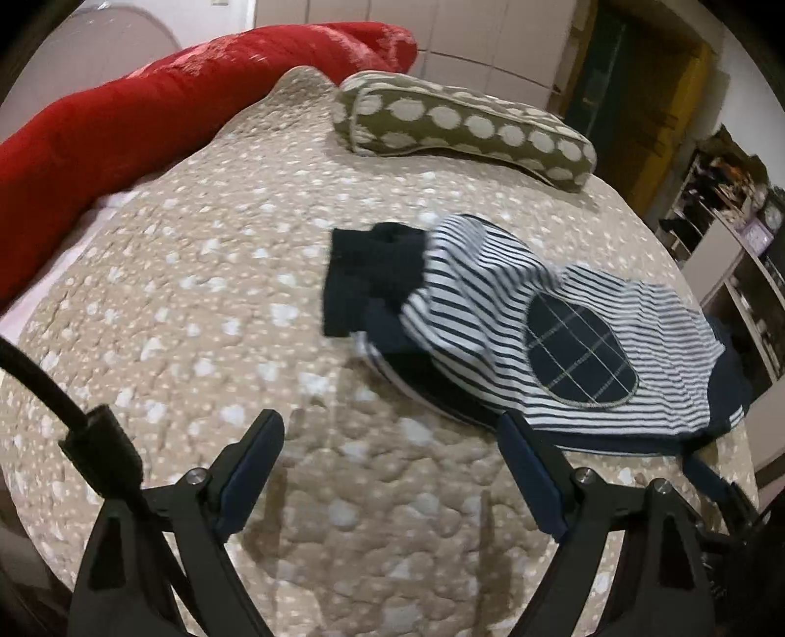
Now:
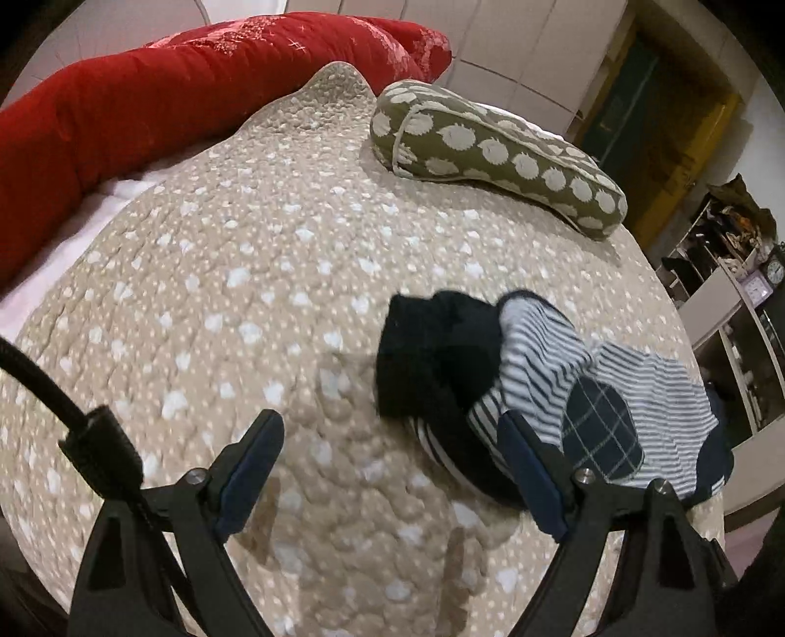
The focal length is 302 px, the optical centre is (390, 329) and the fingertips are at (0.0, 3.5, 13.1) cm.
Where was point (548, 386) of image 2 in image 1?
[489, 288]
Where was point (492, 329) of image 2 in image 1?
[418, 242]
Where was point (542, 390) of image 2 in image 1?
[482, 291]
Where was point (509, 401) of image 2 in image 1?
[436, 295]
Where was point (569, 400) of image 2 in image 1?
[529, 313]
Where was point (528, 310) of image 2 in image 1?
[456, 220]
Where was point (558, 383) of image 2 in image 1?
[506, 290]
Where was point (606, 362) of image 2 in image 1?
[577, 285]
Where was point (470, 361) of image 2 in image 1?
[398, 271]
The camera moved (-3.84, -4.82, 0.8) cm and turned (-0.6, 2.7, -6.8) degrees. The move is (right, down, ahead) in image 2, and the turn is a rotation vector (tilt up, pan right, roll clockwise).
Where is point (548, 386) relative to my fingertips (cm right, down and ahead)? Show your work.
Same point in image 1: (489, 288)
Lens distortion: too large to triangulate
Depth ≈ 14.3 cm
Right of the camera ≈ 8.4 cm
Down from the camera ≈ 3.0 cm
Offset = (right, down, depth) - fingertips = (8.4, 3.0, 14.3) - (0.0, 3.5, 13.1) = (8.4, -0.5, 1.2) cm
If I closed now, would that point be between the fingertips? no
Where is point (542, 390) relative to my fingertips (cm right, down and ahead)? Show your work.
Same point in image 1: (482, 291)
Lens distortion: too large to triangulate
Depth ≈ 13.9 cm
Right of the camera ≈ 7.8 cm
Down from the camera ≈ 3.1 cm
Offset = (right, down, depth) - fingertips = (7.8, 3.1, 13.9) - (0.0, 3.5, 13.1) = (7.8, -0.4, 0.8) cm
If I closed now, would that point be between the fingertips? no
